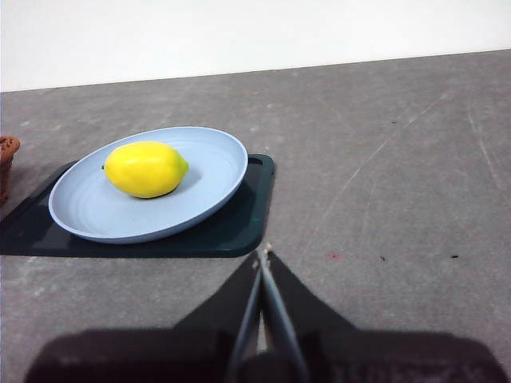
What would you say the width of the lemon is? Use cm. Leave out the unit.

5.5

How big is the lemon along its longest side? Use cm. Leave out the unit.

7.9

Find the distance between the black tray and the camera. Use cm. Leave out the unit.

31.4

